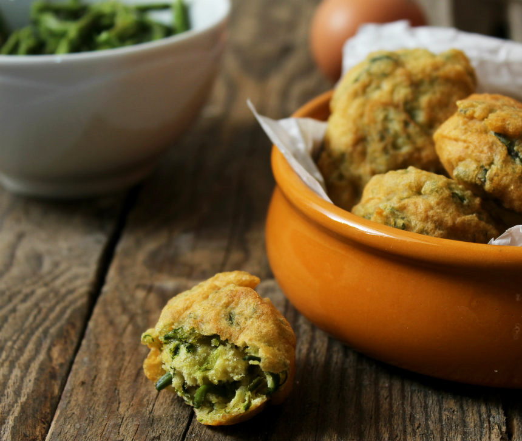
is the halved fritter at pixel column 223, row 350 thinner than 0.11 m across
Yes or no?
Yes.
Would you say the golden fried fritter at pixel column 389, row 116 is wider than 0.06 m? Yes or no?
No.
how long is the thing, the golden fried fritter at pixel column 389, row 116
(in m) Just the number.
0.068
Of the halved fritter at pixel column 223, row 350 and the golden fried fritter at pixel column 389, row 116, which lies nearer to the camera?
halved fritter
